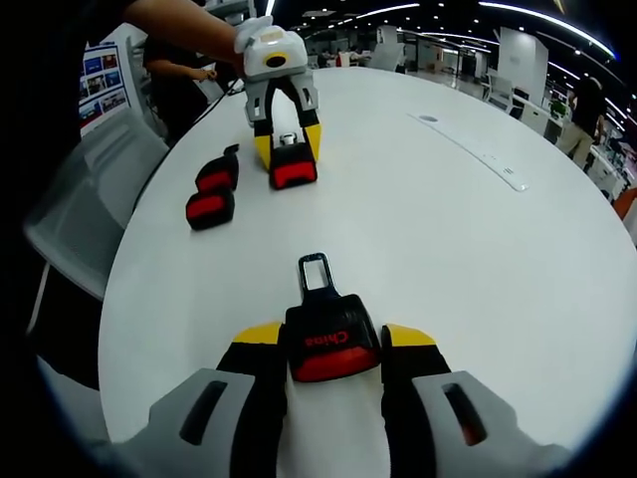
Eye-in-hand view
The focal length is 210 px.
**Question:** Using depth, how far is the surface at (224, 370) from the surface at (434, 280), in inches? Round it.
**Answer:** ~6 in

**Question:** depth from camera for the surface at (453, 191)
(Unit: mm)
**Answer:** ~204 mm

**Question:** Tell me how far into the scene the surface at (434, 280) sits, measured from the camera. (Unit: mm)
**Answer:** ~141 mm

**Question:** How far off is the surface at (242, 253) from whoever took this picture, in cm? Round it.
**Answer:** ~17 cm

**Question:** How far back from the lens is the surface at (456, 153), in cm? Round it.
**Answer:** ~26 cm

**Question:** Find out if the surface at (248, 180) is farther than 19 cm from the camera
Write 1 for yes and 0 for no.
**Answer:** 1

